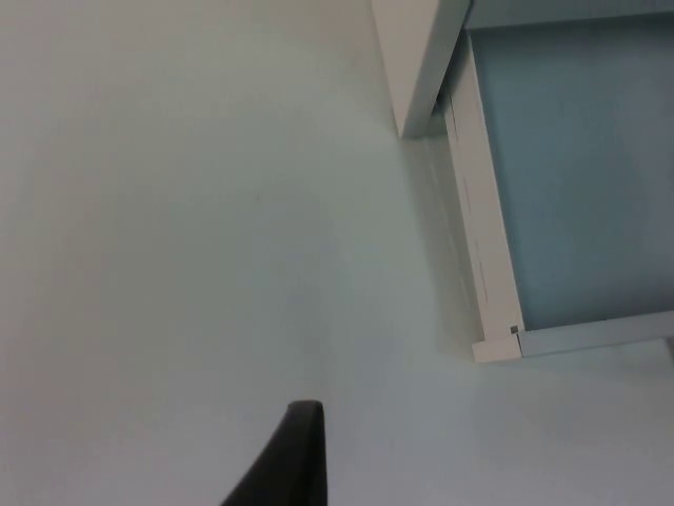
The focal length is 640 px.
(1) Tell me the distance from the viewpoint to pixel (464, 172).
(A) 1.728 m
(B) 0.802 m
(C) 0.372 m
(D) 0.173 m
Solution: C
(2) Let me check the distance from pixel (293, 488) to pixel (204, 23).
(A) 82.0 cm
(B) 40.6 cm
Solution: B
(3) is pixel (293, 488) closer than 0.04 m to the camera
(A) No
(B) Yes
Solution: A
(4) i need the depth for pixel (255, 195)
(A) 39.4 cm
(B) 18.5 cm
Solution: A
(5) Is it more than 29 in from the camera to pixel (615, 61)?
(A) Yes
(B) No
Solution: B
